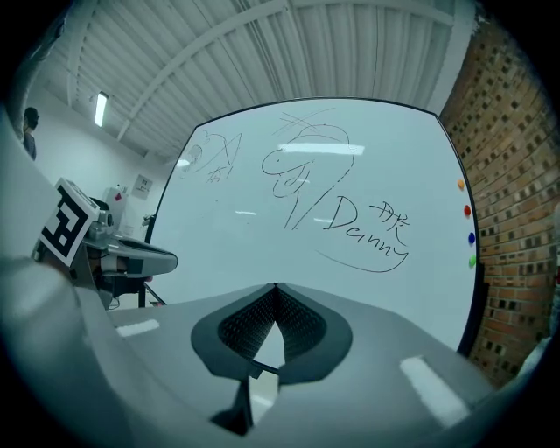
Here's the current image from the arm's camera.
Compute the depth of the spot at pixel (341, 159) in camera coordinates. Measure in m. No need to be exact. Answer: 0.31 metres or so.
Need to know how much deeper the spot at pixel (227, 115) is than the spot at pixel (230, 199). Measure in m. No need to be exact. Answer: Looks like 0.16 metres.
How much distance separates the camera from the spot at pixel (380, 253) in m? No need to be exact. Answer: About 0.23 metres from the camera.
How far away does the spot at pixel (184, 206) sit from the point where this was shot in m? No need to be exact. Answer: Maybe 0.45 metres.
Is it the spot at pixel (253, 204) or the spot at pixel (157, 199) that's farther from the camera? Answer: The spot at pixel (157, 199) lies farther out.
I'm wondering how far the spot at pixel (230, 199) is from the spot at pixel (184, 206). Measure in m. No need to be exact. Answer: 0.23 metres
